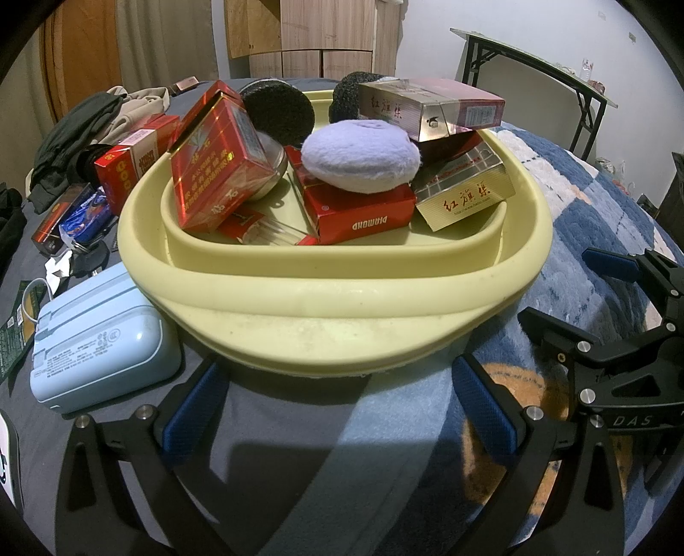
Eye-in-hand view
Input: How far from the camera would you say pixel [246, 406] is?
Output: About 97 mm.
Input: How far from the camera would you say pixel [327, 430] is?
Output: About 92 mm.
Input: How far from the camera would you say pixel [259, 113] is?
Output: About 152 mm.
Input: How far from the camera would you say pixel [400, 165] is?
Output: About 108 mm.
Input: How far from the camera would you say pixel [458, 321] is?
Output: About 76 mm.
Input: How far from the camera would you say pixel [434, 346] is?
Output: About 77 mm.
